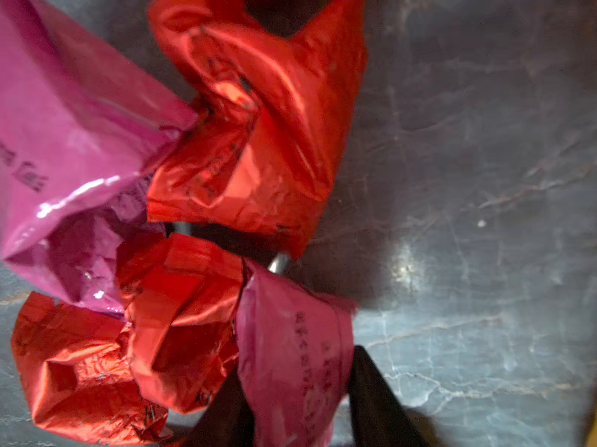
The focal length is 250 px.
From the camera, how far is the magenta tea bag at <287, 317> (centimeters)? 7.1
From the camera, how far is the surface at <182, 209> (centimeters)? 7.4
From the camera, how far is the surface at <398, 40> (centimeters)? 8.4
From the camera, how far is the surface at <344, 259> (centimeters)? 11.0
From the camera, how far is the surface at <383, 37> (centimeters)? 8.4
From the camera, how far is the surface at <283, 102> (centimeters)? 6.1
